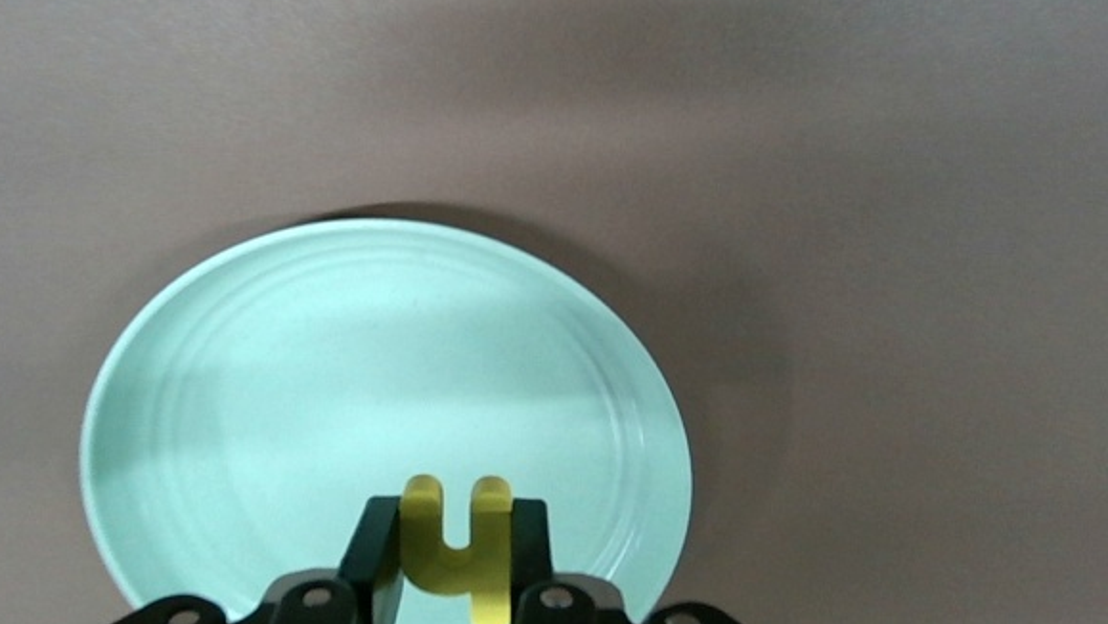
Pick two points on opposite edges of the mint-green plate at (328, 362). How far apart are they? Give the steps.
Physical size ≈ 18.6 cm
Edge pixels: (87, 418), (680, 420)
Size in pixels = √((680 - 87)² + (420 - 418)²) = 593 px
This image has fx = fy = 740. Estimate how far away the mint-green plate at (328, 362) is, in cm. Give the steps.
Depth = focal length · physical size / size in pixels = 740 · 18.6 / 593 = 23.2 cm
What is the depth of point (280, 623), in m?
0.110
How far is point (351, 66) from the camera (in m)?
0.220
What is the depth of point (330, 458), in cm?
26.4
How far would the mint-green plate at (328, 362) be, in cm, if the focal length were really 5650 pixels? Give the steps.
Depth = focal length · physical size / size in pixels = 5650 · 18.6 / 593 = 177.2 cm
